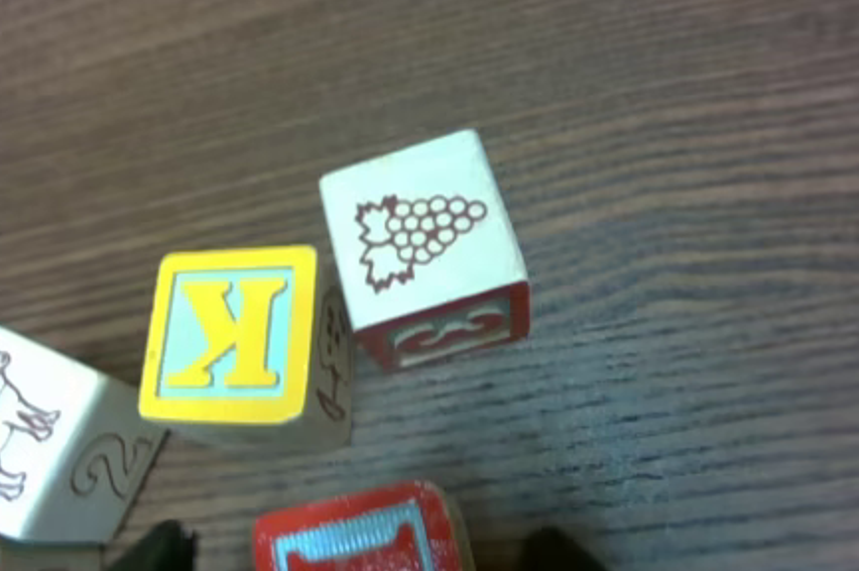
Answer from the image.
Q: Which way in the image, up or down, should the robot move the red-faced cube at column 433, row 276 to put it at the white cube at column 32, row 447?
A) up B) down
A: B
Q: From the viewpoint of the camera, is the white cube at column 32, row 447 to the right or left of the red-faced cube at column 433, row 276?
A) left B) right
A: A
